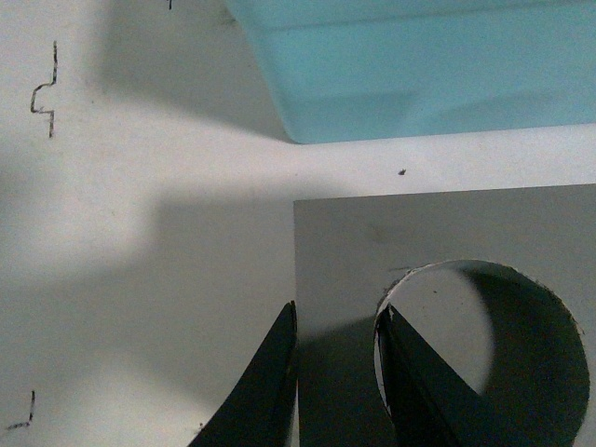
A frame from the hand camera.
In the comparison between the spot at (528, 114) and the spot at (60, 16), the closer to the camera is the spot at (528, 114).
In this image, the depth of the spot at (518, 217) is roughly 102 millimetres.
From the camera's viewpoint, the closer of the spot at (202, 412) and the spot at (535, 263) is the spot at (535, 263).
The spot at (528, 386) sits 100 millimetres from the camera.
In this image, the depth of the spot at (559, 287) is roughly 96 millimetres.
